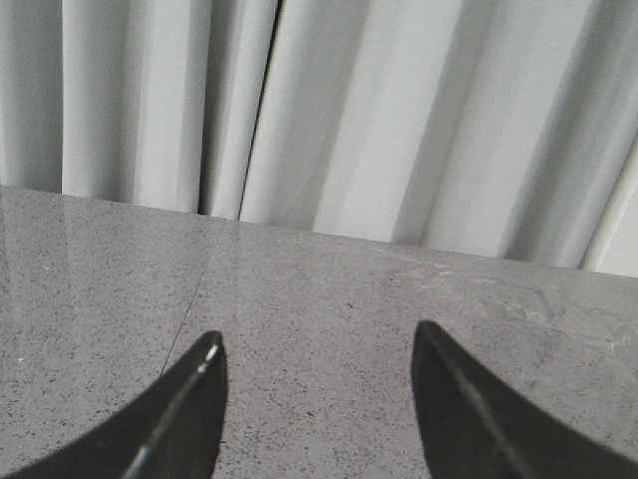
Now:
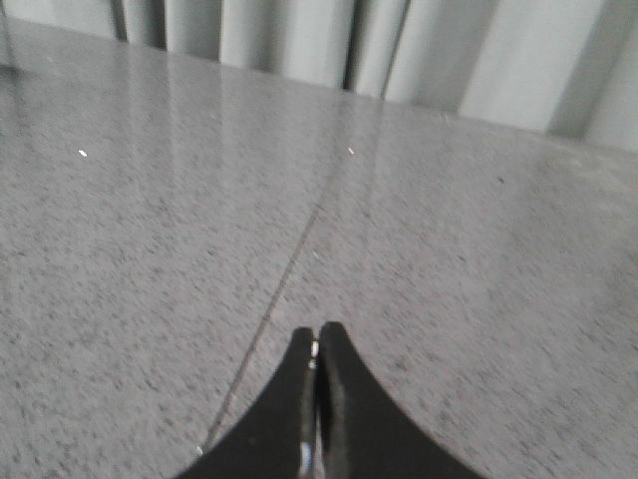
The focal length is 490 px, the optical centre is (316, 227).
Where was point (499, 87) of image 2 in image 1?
[346, 204]
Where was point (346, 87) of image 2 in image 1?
[202, 211]
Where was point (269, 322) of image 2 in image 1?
out of view
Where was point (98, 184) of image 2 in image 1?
out of view
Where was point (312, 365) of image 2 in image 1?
on the gripper
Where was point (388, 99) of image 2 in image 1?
[243, 221]
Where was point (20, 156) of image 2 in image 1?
out of view
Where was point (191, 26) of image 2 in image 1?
[30, 159]
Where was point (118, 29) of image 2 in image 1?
out of view
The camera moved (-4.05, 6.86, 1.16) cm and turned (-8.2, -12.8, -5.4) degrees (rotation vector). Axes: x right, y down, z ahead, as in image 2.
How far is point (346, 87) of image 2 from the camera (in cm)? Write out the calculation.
Match in image 1: (202, 211)
Lens distortion: small
Without the rotation = (202, 211) rotated by (8.2, 12.8, 5.4) degrees = (318, 136)
Shift in y = 136 − 87 = 49 px
Pixels from centre = 136 − 227 = -91 px
Depth = (focal length × move down − pixels from centre × move ahead) / shift = (490 × 6.86 − (-91) × 1.16) / 49 = (3361.4 − (-105.56)) / 49 = 3466.96 / 49 = 70.8 cm
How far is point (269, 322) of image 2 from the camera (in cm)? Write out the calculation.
Match in image 1: out of view, so can't triangulate
Depth by eye ≈ 29.6 cm
